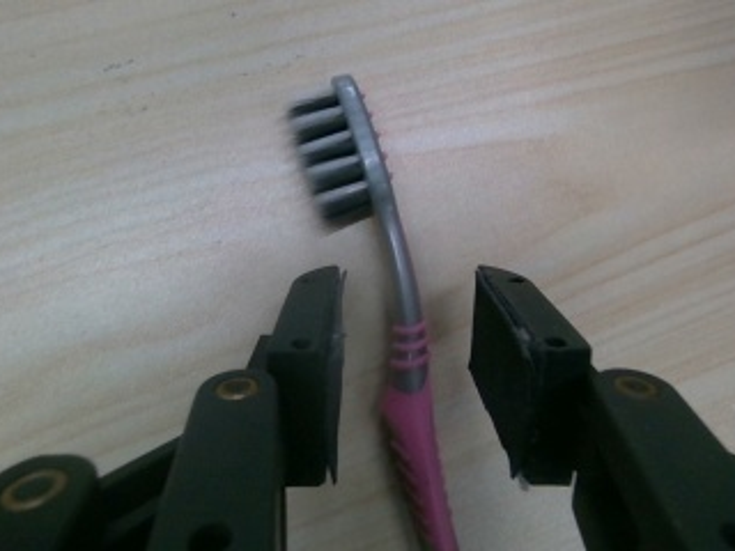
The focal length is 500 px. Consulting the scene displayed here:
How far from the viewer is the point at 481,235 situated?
122 mm

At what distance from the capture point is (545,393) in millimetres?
74

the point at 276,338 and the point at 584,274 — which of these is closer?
the point at 276,338

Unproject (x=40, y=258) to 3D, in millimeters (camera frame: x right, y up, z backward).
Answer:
(-71, 4, -107)

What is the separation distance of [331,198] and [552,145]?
59 millimetres

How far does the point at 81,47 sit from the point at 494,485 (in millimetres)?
140

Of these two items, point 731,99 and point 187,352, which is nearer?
point 187,352

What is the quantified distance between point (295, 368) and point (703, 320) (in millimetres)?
115

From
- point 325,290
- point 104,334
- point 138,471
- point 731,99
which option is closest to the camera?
point 138,471

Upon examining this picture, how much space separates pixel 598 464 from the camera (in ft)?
0.224

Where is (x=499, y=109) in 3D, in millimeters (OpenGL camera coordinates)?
(32, 41, -123)

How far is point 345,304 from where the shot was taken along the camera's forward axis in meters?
0.117

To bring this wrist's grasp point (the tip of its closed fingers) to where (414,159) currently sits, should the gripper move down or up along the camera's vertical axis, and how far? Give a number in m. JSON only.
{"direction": "up", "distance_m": 0.035}

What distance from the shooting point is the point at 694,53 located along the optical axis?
0.429 feet

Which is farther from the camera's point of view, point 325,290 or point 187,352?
point 187,352

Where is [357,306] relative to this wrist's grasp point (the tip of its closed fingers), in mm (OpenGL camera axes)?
(-10, 0, -3)

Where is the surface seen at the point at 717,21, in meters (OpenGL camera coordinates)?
(0.093, 0.067, -0.132)

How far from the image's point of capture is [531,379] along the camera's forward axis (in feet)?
0.241

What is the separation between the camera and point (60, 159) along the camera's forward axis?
108 millimetres

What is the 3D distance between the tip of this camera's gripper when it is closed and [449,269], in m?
0.016

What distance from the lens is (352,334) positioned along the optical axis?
11.7cm

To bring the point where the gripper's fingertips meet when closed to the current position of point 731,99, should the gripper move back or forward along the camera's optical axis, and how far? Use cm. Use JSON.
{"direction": "forward", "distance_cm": 1.9}

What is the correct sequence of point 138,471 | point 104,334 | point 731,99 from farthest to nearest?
point 731,99 → point 104,334 → point 138,471

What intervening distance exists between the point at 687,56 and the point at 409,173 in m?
0.082

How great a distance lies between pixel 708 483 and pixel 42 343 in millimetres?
120

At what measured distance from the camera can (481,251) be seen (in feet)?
0.399
